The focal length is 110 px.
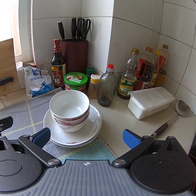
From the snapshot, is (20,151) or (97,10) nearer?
(20,151)

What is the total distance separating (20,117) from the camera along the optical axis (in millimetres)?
358

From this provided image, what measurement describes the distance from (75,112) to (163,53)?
1.910 ft

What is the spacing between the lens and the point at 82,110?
32.1cm

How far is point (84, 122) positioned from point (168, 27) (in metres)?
0.72

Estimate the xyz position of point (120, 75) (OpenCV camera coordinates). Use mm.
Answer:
(108, -105, 516)

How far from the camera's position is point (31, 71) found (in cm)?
45.3

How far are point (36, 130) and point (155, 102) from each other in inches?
18.03

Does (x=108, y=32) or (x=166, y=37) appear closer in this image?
(x=108, y=32)

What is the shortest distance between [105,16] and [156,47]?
0.42 meters

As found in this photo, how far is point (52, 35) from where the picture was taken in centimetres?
46.5

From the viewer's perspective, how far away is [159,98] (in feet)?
1.48

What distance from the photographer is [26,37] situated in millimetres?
456

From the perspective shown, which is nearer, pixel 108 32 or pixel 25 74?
pixel 108 32

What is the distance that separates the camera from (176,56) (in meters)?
0.55

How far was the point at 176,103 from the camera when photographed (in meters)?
0.58

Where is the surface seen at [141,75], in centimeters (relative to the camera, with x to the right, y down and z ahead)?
(21.0, -10.6, 50.0)
